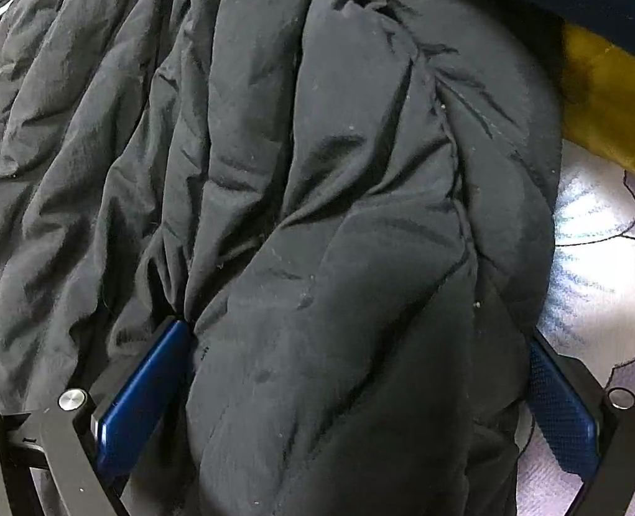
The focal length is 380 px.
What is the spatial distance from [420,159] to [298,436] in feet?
0.222

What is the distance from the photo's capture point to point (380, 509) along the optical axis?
6.7cm

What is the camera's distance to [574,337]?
105mm

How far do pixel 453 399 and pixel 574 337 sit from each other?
0.209 feet

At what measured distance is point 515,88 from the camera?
0.281 feet

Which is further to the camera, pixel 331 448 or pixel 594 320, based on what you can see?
pixel 594 320

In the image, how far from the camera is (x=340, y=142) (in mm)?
87

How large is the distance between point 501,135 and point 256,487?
10.4 centimetres

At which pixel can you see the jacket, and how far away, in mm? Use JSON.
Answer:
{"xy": [235, 130], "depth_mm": 99}

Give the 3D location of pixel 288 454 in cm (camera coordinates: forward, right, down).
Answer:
(7.5, -0.7, 4.3)

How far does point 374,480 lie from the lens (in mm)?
70

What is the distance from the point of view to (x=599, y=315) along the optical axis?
10.2 centimetres

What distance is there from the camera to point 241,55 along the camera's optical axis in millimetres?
96

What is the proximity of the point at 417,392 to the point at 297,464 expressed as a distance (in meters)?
0.030

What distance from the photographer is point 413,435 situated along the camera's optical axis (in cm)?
7.3

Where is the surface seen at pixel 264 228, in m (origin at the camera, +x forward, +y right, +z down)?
(0.107, -0.015, -0.008)
